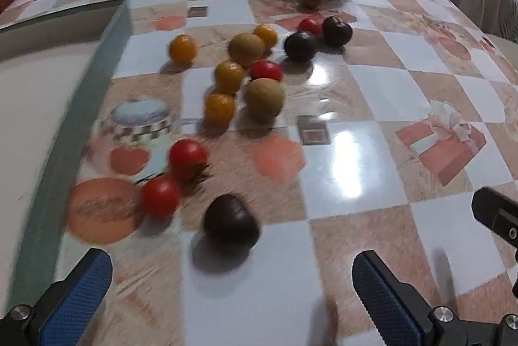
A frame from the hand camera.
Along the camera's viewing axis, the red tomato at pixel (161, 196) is 5.3 in out.
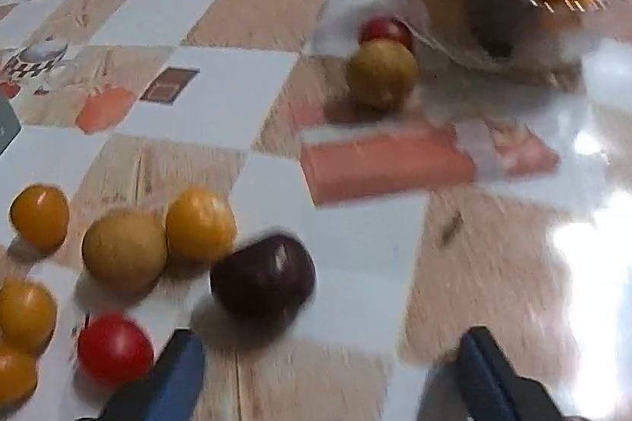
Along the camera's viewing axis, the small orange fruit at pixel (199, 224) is 5.2 in out.
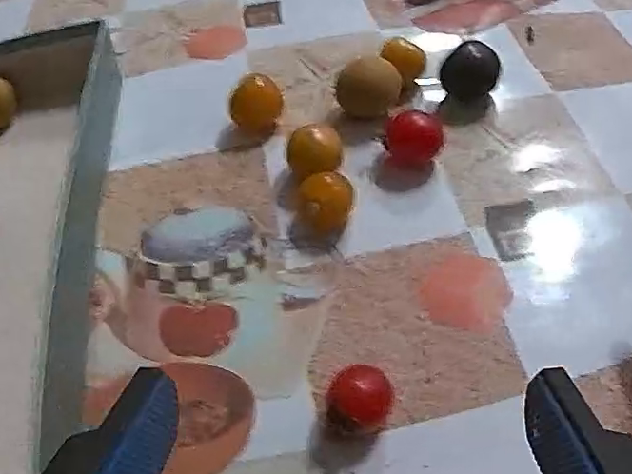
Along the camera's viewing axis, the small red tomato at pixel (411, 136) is 8.4 in out.
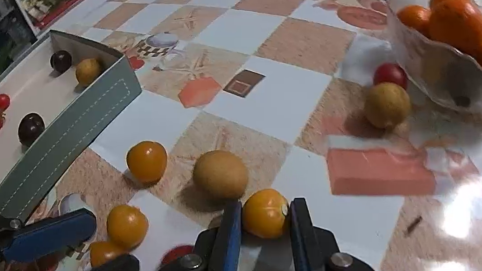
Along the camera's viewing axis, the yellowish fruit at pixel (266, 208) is 4.4 in out.
